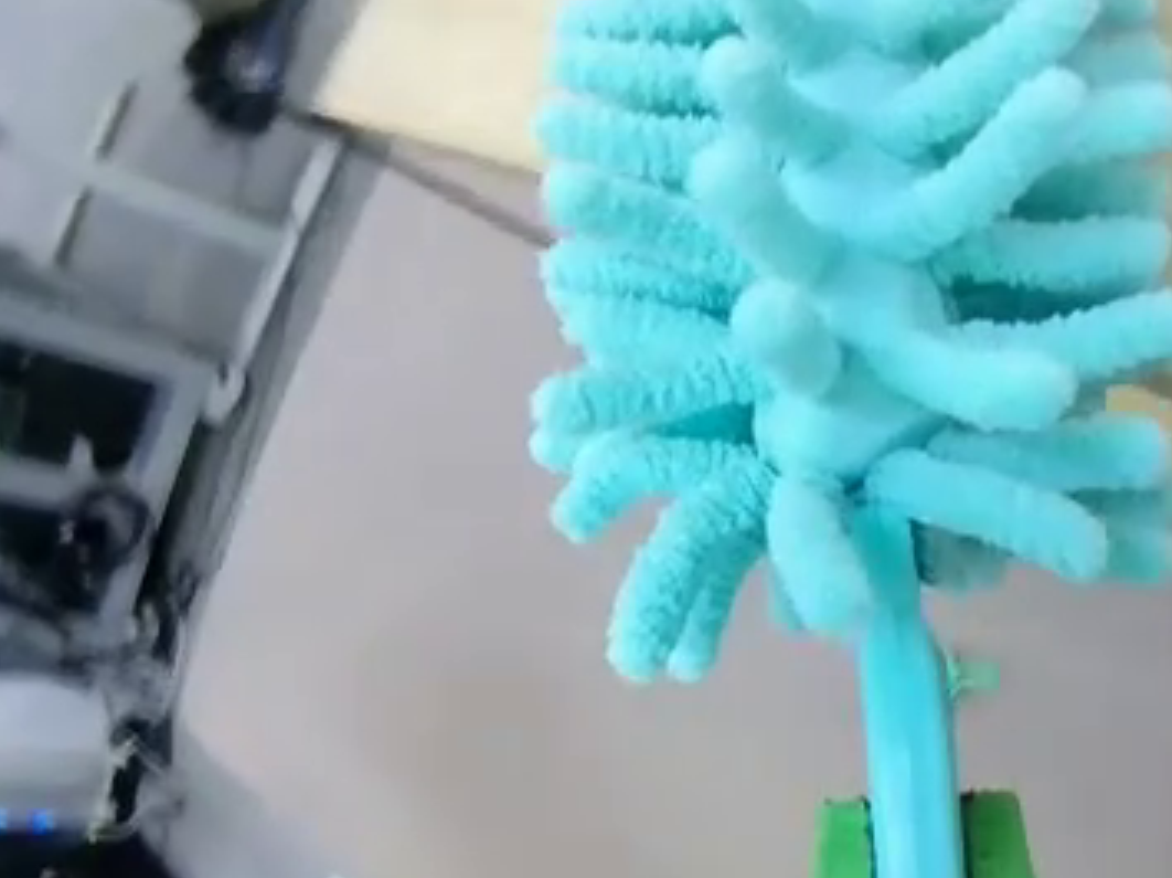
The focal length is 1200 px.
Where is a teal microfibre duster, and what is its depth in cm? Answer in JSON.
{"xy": [859, 134], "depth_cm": 12.0}
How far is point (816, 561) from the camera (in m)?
0.12
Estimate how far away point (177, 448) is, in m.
1.87
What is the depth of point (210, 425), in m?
1.97
